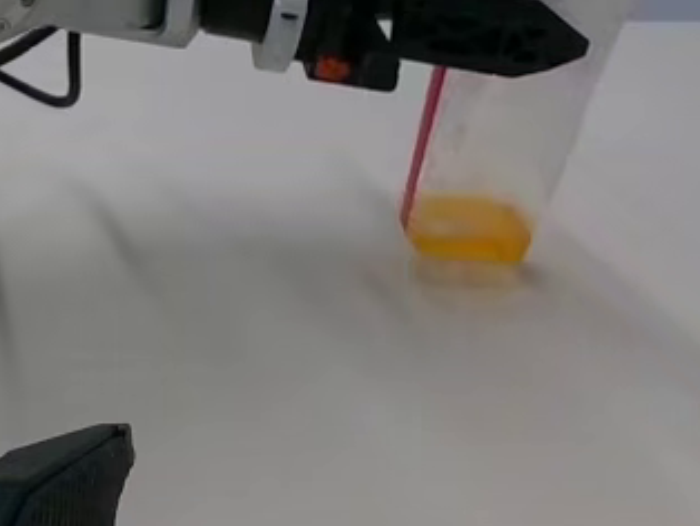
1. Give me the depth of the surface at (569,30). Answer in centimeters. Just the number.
33.4
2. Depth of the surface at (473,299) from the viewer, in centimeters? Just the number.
37.8
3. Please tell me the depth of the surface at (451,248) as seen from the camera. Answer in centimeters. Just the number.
40.8
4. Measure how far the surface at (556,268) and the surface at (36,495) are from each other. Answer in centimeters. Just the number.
35.8
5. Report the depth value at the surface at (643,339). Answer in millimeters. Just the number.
368
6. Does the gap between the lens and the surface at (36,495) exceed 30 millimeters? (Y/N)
Y
